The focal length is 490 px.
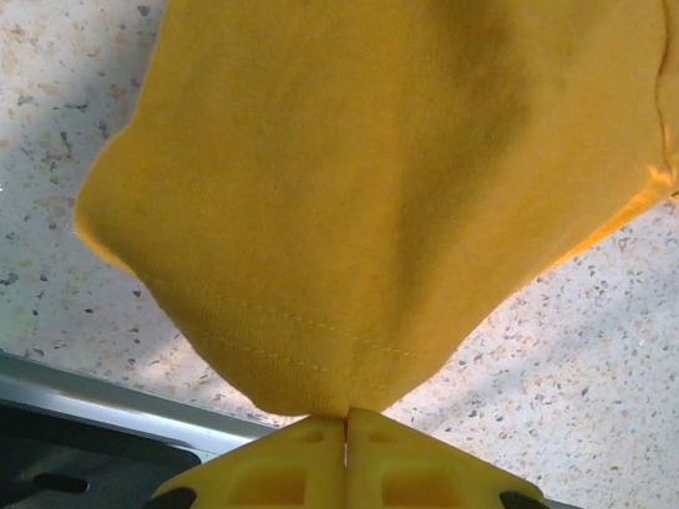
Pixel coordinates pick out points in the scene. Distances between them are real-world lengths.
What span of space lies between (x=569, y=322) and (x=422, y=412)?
7.5cm

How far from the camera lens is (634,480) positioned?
0.922 ft

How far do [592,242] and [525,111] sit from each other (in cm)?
8.3

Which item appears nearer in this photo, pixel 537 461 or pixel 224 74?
pixel 224 74

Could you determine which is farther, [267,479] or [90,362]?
[90,362]

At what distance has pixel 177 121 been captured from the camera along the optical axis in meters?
0.12

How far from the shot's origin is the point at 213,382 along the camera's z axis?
164 millimetres

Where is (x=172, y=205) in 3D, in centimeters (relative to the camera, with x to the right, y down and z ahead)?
(-4.1, -1.2, 11.8)

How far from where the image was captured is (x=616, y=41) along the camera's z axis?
0.15 metres

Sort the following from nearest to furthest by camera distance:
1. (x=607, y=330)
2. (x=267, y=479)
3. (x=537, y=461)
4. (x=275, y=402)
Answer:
(x=267, y=479) → (x=275, y=402) → (x=607, y=330) → (x=537, y=461)

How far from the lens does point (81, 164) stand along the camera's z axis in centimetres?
12.6

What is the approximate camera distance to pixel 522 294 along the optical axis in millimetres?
194

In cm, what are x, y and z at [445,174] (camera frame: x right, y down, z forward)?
(3.0, -2.2, 13.6)

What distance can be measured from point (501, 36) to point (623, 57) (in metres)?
0.05

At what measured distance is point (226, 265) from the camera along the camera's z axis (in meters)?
0.12

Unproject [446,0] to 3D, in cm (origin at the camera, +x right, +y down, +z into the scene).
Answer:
(2.9, -6.8, 12.9)

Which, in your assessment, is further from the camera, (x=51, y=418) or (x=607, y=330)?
(x=607, y=330)

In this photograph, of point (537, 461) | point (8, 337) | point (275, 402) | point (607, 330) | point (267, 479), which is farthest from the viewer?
point (537, 461)

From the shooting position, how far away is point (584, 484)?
26.5 cm

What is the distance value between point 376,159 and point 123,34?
0.231 feet

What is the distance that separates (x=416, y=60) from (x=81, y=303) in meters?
0.12

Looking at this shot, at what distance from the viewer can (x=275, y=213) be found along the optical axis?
0.12 m
